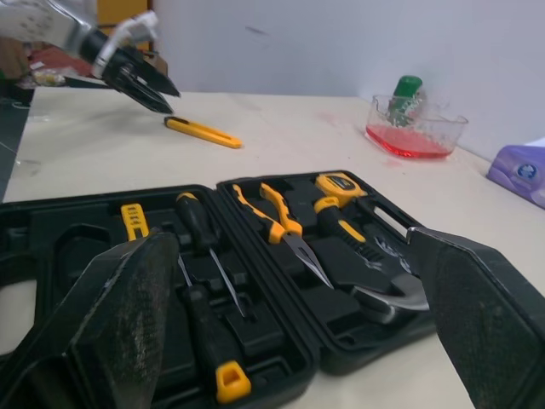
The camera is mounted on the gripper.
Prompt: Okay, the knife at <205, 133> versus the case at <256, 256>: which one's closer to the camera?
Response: The case

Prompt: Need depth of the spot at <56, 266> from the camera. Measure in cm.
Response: About 24.6 cm

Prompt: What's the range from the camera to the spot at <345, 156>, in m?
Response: About 0.573 m

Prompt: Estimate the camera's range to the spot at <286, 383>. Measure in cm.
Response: About 18.4 cm

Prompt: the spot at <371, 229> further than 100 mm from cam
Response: Yes

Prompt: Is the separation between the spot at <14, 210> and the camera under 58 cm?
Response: Yes

